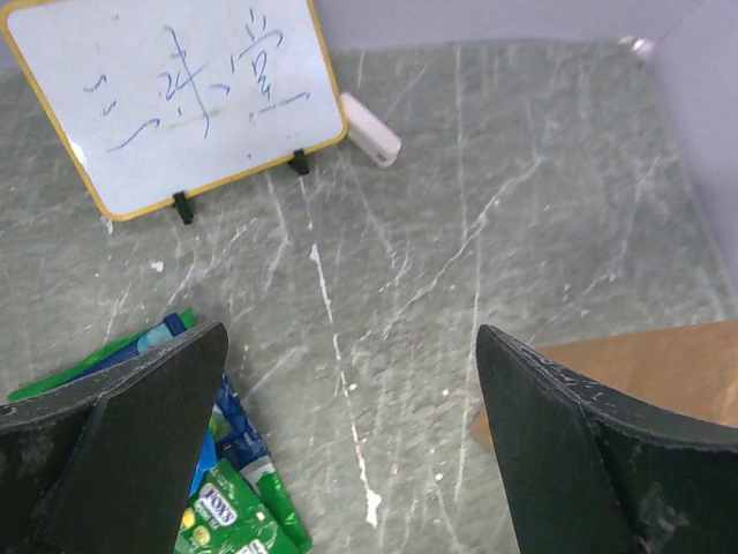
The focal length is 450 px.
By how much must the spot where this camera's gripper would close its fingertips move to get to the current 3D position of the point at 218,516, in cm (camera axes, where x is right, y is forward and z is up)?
(-13.3, 24.5, -18.9)

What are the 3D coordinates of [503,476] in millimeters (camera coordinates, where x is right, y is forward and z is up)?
(35, 116, -51)

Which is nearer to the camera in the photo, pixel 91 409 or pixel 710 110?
pixel 91 409

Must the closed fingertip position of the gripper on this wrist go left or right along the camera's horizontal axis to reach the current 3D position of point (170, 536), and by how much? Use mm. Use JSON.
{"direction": "left", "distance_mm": 50}

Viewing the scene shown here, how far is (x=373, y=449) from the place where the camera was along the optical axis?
50.7 cm

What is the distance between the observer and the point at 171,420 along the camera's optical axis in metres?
0.11

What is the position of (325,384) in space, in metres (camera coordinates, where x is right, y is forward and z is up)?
(-0.047, 0.513, -0.119)

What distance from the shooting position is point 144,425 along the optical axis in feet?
0.32

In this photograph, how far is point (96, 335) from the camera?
476mm

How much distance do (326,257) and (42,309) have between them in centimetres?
31.0

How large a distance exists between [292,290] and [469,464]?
0.29m

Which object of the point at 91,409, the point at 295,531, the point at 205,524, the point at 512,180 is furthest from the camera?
the point at 512,180

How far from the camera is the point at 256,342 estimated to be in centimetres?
50.9

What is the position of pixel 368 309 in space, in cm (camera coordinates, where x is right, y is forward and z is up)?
(0.1, 54.4, -3.6)

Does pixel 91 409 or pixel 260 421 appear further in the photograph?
pixel 260 421

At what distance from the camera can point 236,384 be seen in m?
0.49

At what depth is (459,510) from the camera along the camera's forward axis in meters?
0.51

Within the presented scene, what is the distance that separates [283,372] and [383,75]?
1.395 feet

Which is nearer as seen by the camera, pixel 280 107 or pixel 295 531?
pixel 295 531

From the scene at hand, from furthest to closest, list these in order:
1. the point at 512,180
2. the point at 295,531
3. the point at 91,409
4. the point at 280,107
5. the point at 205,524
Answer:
the point at 512,180 > the point at 280,107 > the point at 295,531 > the point at 205,524 > the point at 91,409

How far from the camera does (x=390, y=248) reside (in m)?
0.57

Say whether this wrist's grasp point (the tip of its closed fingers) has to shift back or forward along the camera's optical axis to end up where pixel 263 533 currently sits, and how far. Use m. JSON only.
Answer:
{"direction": "forward", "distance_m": 0.256}

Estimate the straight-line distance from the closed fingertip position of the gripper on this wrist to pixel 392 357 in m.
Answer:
0.40

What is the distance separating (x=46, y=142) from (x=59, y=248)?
130 millimetres

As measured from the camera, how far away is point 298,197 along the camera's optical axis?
561 mm

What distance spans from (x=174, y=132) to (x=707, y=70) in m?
0.79

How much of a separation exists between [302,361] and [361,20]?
1.469 feet
